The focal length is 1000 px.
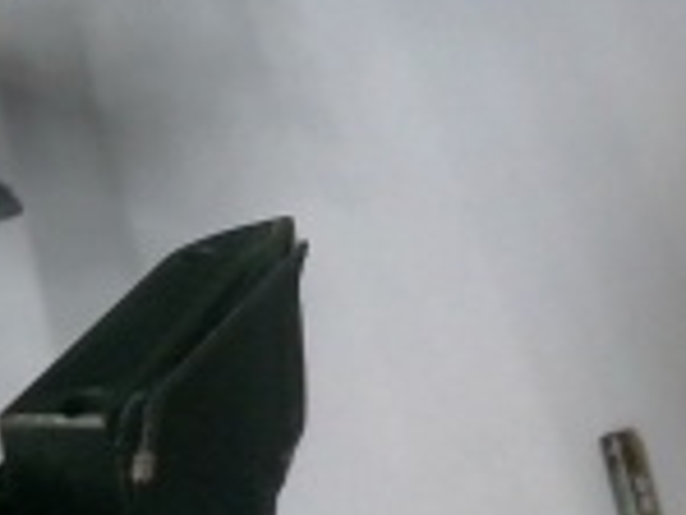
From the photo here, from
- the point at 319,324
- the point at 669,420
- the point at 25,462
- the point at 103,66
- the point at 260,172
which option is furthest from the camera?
the point at 103,66

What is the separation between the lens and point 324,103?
1.483 feet

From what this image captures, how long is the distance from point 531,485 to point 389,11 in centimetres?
22.4

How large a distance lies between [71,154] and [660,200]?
0.833 feet

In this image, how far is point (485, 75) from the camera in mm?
444

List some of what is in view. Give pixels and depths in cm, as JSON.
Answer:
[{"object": "battery", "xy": [633, 494], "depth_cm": 35.8}]

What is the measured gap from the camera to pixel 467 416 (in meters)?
0.392

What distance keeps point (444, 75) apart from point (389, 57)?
0.089 feet

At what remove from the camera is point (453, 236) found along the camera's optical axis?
419 mm

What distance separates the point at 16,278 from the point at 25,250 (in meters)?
0.012

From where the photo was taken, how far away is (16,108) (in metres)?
0.476

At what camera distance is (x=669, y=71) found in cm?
42.9

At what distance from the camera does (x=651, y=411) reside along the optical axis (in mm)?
379

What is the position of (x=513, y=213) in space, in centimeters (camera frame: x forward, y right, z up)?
(41.8, 7.2, 1.8)

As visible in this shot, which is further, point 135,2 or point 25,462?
point 135,2

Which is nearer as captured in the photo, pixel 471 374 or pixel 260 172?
pixel 471 374

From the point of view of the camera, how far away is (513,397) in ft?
1.282

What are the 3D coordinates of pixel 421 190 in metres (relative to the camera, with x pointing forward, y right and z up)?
(0.430, 0.035, 0.029)
